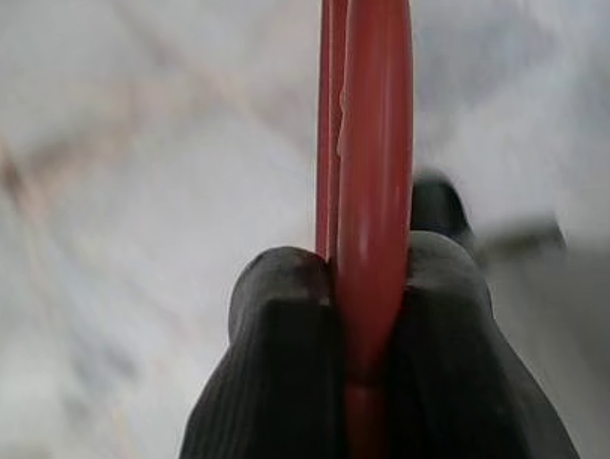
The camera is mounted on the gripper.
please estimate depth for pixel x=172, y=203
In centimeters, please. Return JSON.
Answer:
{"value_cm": 64.0}
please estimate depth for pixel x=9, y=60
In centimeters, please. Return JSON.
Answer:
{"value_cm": 65.3}
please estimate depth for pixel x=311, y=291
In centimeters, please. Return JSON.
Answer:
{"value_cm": 7.1}
